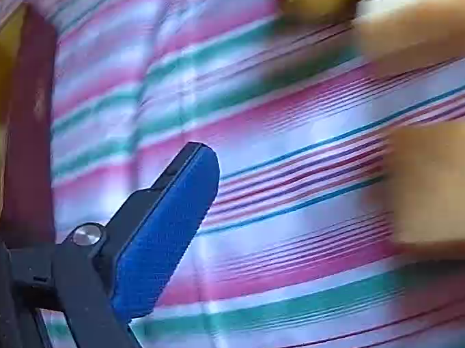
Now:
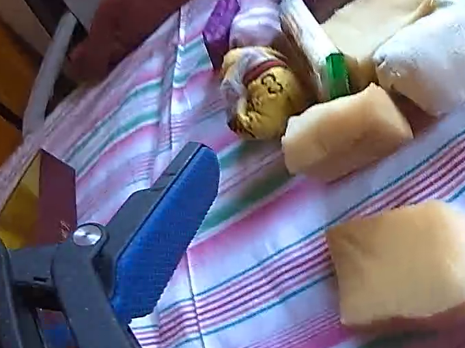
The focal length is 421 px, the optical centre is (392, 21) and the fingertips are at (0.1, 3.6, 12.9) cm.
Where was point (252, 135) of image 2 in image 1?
[300, 9]
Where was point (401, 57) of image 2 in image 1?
out of view
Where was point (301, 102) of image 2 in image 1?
out of view
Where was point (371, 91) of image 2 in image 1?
out of view
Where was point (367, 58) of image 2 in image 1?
out of view
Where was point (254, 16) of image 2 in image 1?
out of view
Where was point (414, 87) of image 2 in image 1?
out of view
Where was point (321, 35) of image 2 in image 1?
out of view
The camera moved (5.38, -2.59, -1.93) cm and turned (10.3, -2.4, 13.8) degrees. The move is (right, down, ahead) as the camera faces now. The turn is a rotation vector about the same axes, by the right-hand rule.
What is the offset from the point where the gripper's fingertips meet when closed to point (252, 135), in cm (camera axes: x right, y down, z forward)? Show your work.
Match in image 1: (300, 9)
Lens distortion: too large to triangulate
Estimated depth ≈ 26.3 cm
Right of the camera ≈ -9.3 cm
Down from the camera ≈ 7.6 cm
Offset = (right, down, depth) - fingertips = (-9.3, 7.6, 26.3) - (0.1, 3.6, 12.9) = (-9.4, 4.0, 13.4) cm
Would the fingertips close on that exact spot? no
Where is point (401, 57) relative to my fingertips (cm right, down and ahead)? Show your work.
Match in image 1: out of view, so can't triangulate
Estimated depth ≈ 23.8 cm
Right of the camera = (x - centre x) * depth / focal length = (401 - 392) * 23.8 / 421 = 0.5 cm
Down from the camera = (y - centre y) * depth / focal length = (57 - 21) * 23.8 / 421 = 2.0 cm
Offset = (right, down, depth) - fingertips = (0.5, 2.0, 23.8) - (0.1, 3.6, 12.9) = (0.4, -1.6, 10.9) cm
Would the fingertips close on that exact spot? no
